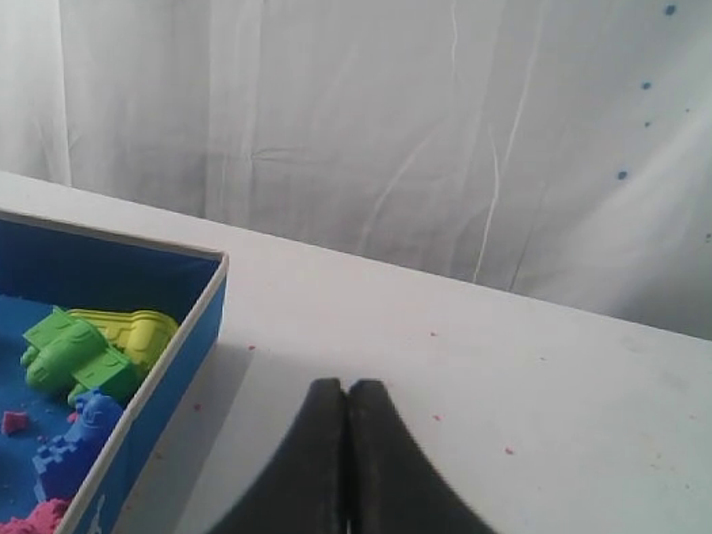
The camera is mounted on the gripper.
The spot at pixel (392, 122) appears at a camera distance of 88.8 cm.
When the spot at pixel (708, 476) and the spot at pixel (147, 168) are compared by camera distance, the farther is the spot at pixel (147, 168).
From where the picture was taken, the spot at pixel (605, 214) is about 90.3 cm away.
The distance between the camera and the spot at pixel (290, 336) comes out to 65.1 cm.
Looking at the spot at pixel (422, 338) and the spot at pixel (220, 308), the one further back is the spot at pixel (422, 338).
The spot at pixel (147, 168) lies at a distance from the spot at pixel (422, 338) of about 51.0 cm.
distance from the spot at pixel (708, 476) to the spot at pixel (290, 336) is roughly 38.5 cm
